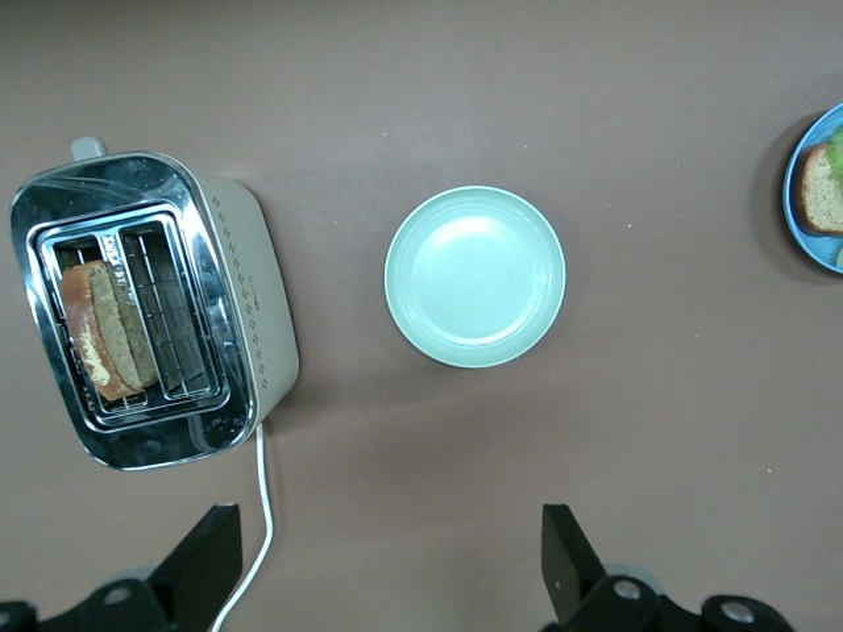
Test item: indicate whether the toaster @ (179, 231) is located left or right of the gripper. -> left
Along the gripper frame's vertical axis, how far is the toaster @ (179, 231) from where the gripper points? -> up: 11.2 centimeters
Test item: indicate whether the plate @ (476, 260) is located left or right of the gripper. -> right
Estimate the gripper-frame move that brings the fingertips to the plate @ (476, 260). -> right: 6.6 centimeters / up: 9.5 centimeters / forward: 41.8 centimeters
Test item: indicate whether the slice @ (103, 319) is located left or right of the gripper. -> left
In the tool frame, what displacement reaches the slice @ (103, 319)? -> left: 22.0 centimeters / up: 4.7 centimeters / forward: 20.1 centimeters
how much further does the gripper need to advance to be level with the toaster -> 23.5 centimeters
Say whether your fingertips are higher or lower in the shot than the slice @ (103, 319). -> lower
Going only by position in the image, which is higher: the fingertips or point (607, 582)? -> the fingertips
